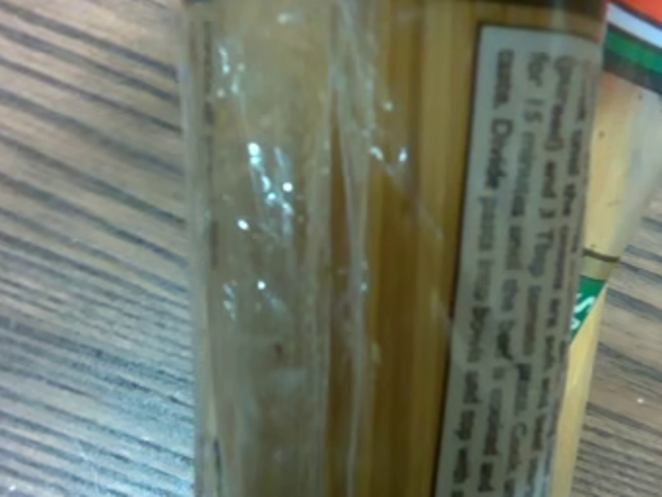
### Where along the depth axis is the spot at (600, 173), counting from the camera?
~9.6 centimetres

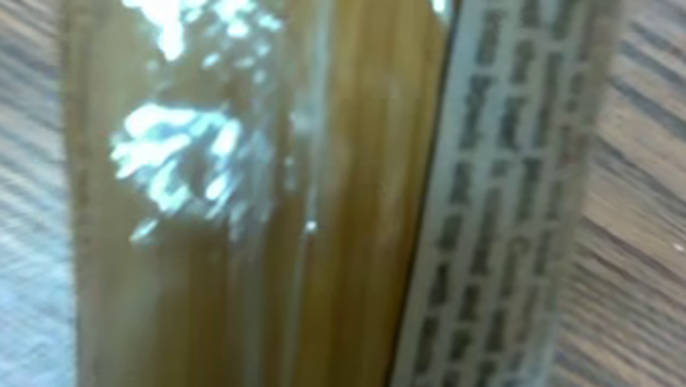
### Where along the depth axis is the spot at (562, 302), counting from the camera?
~11.1 centimetres

